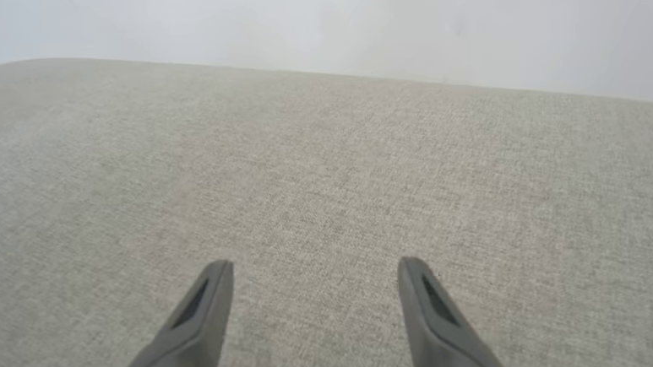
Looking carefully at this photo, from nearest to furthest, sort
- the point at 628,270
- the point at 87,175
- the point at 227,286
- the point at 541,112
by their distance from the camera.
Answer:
the point at 227,286, the point at 628,270, the point at 87,175, the point at 541,112

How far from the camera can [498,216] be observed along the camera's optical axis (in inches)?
6.03

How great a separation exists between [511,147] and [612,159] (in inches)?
1.67

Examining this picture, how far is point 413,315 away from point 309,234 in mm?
72

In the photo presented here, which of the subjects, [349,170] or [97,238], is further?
[349,170]

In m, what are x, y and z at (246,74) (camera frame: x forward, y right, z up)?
(0.326, -0.061, 0.082)

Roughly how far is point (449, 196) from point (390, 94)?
12.1 centimetres

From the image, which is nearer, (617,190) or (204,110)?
(617,190)

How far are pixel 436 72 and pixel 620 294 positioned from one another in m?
0.388

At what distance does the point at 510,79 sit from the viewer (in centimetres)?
44.4

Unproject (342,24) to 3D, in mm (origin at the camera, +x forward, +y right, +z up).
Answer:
(491, 18, 180)

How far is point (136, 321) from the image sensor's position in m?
0.128

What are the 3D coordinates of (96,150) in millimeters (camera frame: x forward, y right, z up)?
(225, -123, 17)

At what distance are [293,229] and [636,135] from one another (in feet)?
0.574

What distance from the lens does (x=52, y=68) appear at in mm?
402

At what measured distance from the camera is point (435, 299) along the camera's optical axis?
90mm

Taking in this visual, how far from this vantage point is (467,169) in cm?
18.2

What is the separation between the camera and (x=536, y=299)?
0.396ft

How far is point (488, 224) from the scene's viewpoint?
15.0 centimetres

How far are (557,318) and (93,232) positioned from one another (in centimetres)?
17.0

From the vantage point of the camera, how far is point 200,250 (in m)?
0.152

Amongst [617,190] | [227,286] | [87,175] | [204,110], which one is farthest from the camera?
[204,110]

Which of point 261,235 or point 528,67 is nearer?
point 261,235
